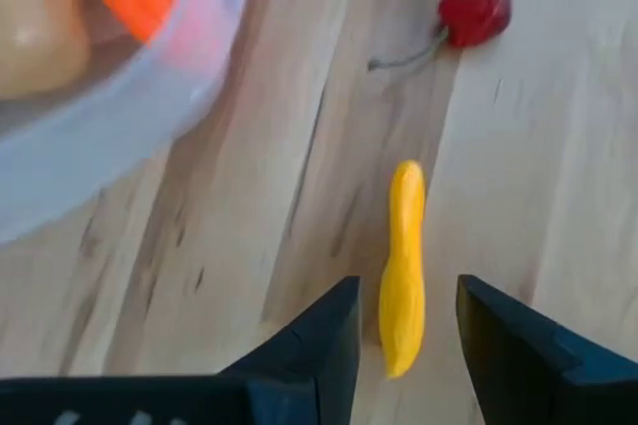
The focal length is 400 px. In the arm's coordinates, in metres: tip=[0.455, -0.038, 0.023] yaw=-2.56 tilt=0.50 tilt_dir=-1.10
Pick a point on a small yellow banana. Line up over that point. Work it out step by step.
Small yellow banana: at (404, 262)
Going straight down, the gripper lands at: (410, 291)
Offset right in the image ≈ -0.002 m
Offset up in the image ≈ 0.008 m
Image right, in the arm's axes = (cos(yaw), sin(yaw)) = (cos(-2.56), sin(-2.56)) = (-0.836, -0.549)
Image up, in the arm's axes = (-sin(yaw), cos(yaw)) = (0.549, -0.836)
Move = offset right × image right + offset up × image up = -0.002 × (-0.836, -0.549) + 0.008 × (0.549, -0.836) = (0.006, -0.006) m
New position = tip + move = (0.455, -0.038) + (0.006, -0.006) = (0.461, -0.044) m
Distance to move = √(0.006² + (-0.006)²) = 0.008 m
Lined up to begin with (within 0.02 m)? 0.008 < 0.02, so yes
